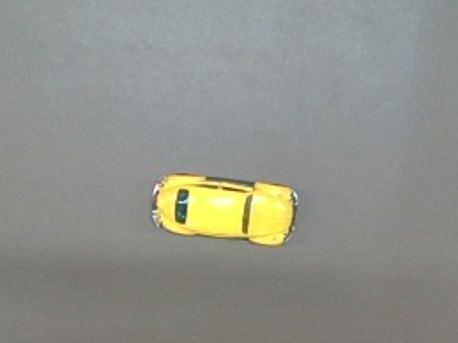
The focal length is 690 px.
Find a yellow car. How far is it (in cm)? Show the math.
Location: (191, 205)
Opposite edges: (152, 199), (294, 217)
Apparent size = sqrt((294 - 152)^2 + (217 - 199)^2) = 143 px
True size: about 11.0 cm
Depth = focal length * true size / apparent size = 690 * 11.0 / 143 = 53.1 cm
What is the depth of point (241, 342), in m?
0.572
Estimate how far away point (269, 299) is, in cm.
56.5
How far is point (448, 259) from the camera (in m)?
0.560
